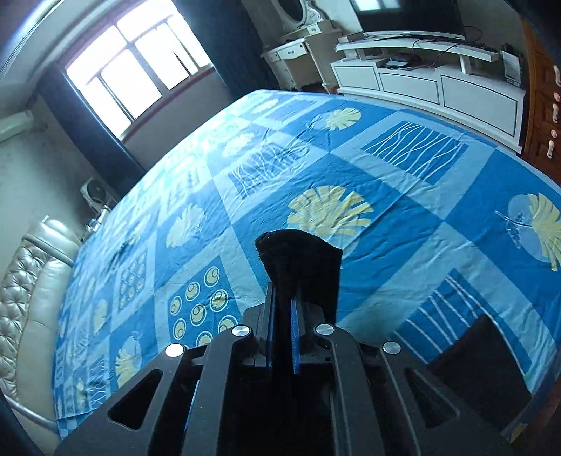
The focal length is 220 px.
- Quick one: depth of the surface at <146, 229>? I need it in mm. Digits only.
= 621
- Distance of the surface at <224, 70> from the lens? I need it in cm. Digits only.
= 206.1
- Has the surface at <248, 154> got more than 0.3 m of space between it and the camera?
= Yes.
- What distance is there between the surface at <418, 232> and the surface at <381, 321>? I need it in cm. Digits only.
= 11.8
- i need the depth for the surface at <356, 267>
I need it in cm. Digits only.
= 24.3
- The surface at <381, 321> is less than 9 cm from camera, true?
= No.
